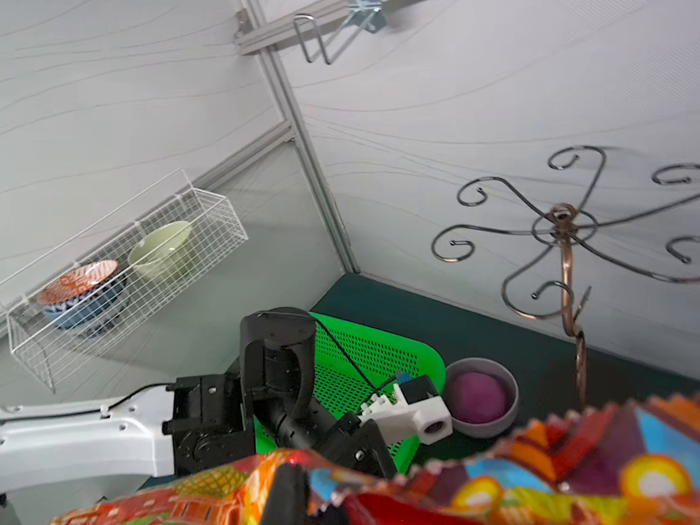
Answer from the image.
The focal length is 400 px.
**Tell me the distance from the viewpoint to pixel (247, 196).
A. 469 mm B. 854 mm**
B

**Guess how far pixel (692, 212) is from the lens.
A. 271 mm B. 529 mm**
B

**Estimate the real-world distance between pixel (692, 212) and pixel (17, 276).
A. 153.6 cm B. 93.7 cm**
B

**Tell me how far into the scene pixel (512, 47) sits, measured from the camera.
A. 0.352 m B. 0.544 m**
B

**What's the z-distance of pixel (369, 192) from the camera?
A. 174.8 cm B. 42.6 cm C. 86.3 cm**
C

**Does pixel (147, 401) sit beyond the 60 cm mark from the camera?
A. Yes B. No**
B

